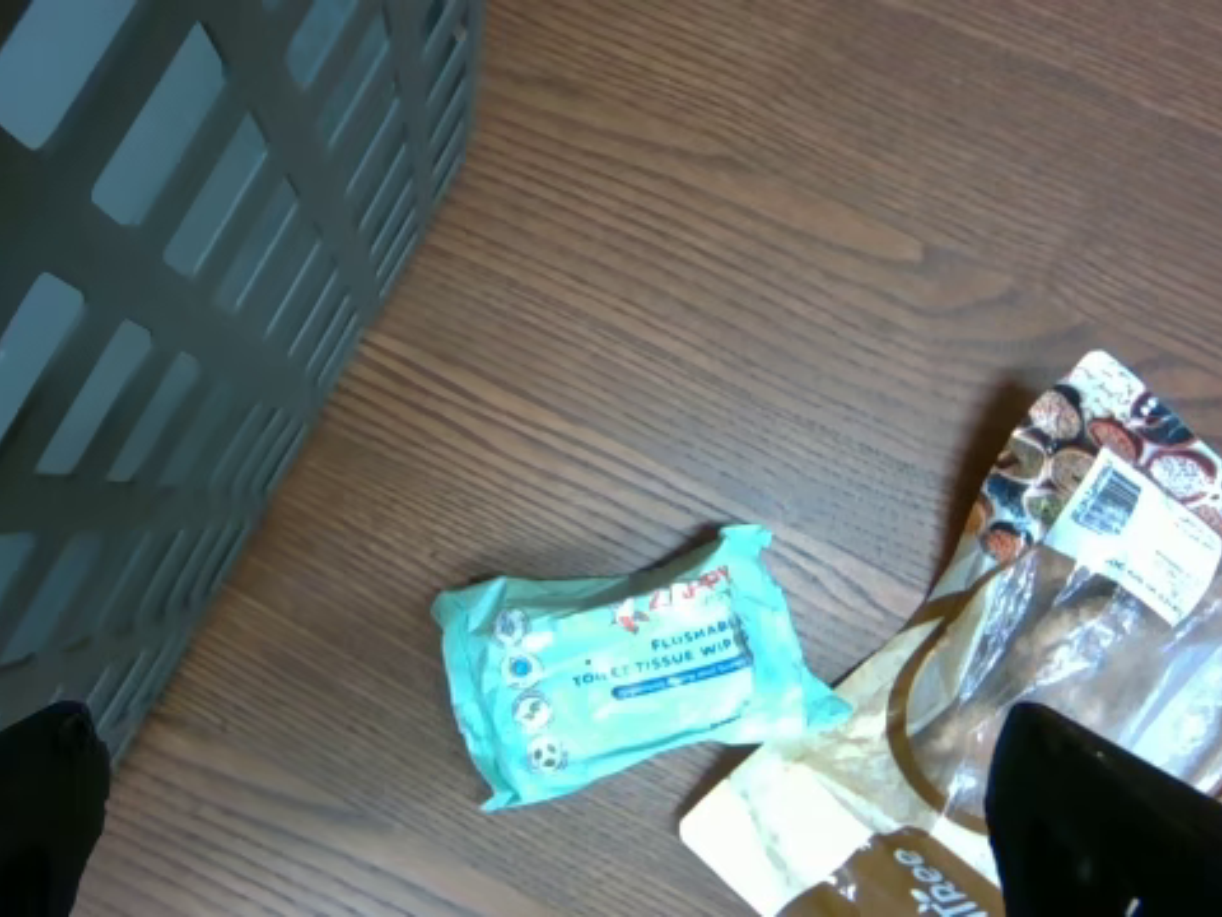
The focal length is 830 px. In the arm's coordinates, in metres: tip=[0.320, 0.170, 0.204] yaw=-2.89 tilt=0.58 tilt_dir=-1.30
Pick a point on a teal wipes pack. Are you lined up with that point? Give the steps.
Teal wipes pack: pixel (612, 671)
Where the gripper would land: (514, 631)
Error right in the picture ≈ 0.033 m
Error up in the picture ≈ -0.013 m
Picture right, in the arm's axes = (cos(yaw), sin(yaw)) = (cos(-2.89), sin(-2.89)) = (-0.969, -0.249)
Picture up, in the arm's axes = (-sin(yaw), cos(yaw)) = (0.249, -0.969)
Move = error right × picture right + error up × picture up = 0.033 × (-0.969, -0.249) + (-0.013) × (0.249, -0.969) = (-0.035, 0.004) m
New position = tip + move = (0.320, 0.170) + (-0.035, 0.004) = (0.285, 0.174) m
Length of the move = √((-0.035)² + 0.004²) = 0.035 m
Lined up (within 0.02 m)? 0.035 ≥ 0.02, so no
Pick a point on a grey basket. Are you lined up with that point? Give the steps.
Grey basket: pixel (62, 220)
Where the gripper would land: (514, 631)
Error right in the picture ≈ -0.057 m
Error up in the picture ≈ 0.066 m
Picture right, in the arm's axes = (cos(yaw), sin(yaw)) = (cos(-2.89), sin(-2.89)) = (-0.969, -0.249)
Picture up, in the arm's axes = (-sin(yaw), cos(yaw)) = (0.249, -0.969)
Move = error right × picture right + error up × picture up = -0.057 × (-0.969, -0.249) + 0.066 × (0.249, -0.969) = (0.072, -0.050) m
New position = tip + move = (0.320, 0.170) + (0.072, -0.050) = (0.392, 0.120) m
Length of the move = √(0.072² + (-0.050)²) = 0.088 m
Lined up (within 0.02 m)? 0.088 ≥ 0.02, so no
